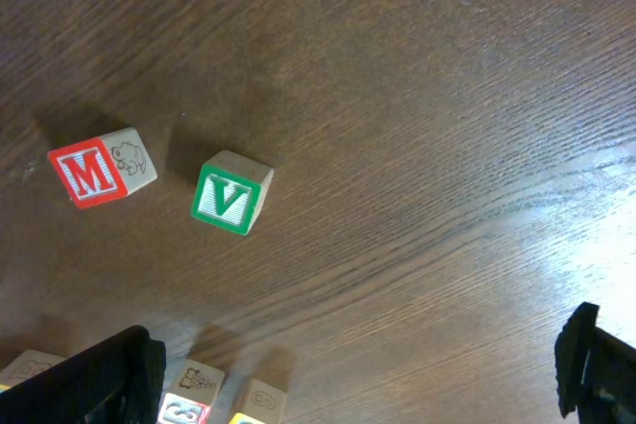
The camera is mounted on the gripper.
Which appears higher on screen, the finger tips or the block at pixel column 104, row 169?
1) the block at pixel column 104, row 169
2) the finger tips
1

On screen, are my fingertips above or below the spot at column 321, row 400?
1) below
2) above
2

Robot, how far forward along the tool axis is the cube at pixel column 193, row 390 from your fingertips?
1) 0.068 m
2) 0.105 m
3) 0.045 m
2

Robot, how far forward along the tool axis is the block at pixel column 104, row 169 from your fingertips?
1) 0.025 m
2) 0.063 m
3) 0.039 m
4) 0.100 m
4

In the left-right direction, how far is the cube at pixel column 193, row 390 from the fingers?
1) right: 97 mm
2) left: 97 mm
2

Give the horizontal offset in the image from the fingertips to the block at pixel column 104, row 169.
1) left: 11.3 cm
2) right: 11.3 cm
1

